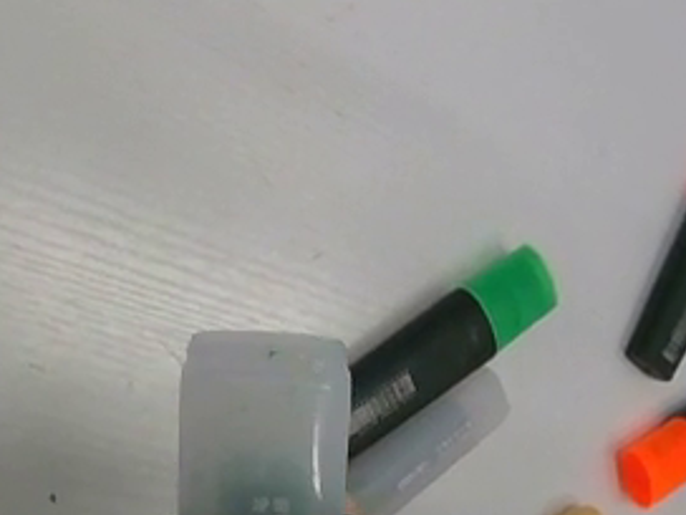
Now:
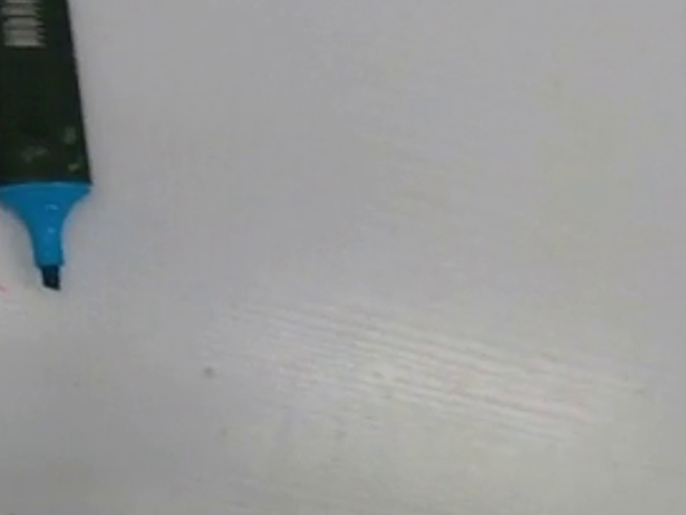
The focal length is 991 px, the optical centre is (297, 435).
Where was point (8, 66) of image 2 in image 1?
out of view
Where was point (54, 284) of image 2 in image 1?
out of view
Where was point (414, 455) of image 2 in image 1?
out of view
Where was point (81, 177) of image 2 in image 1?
out of view
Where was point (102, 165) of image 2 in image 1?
out of view
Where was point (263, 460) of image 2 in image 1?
out of view
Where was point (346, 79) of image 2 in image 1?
out of view
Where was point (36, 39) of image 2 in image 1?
out of view
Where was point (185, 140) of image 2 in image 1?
out of view
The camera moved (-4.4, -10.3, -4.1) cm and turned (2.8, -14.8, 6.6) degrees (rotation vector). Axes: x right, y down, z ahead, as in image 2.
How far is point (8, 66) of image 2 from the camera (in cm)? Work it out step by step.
Match in image 1: out of view, so can't triangulate
Estimated depth ≈ 25.3 cm
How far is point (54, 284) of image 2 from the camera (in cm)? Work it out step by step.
Match in image 1: out of view, so can't triangulate
Estimated depth ≈ 26.2 cm
